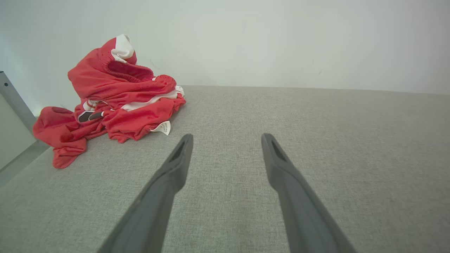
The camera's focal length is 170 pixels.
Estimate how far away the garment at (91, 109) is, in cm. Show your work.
True size: about 21.6 cm
Edges: (42, 140), (152, 72)
Size in the image = sqrt((152 - 42)^2 + (140 - 72)^2) = 129 px
Depth = focal length * true size / size in the image = 170 * 21.6 / 129 = 28.5 cm
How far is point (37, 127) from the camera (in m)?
0.250
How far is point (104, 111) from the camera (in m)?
0.262
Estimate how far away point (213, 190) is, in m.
0.196
